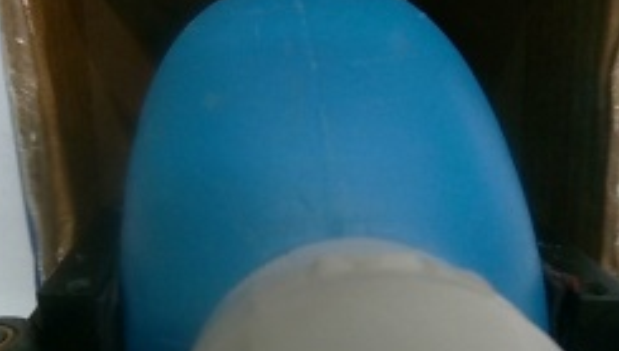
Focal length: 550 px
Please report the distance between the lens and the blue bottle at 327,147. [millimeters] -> 82 millimeters
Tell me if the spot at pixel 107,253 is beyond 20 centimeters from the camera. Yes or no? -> No
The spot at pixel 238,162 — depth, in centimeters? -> 8.2 centimeters
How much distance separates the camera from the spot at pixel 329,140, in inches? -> 3.3 inches
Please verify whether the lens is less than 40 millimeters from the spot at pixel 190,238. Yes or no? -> No
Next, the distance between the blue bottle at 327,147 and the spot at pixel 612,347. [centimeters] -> 5.4 centimeters
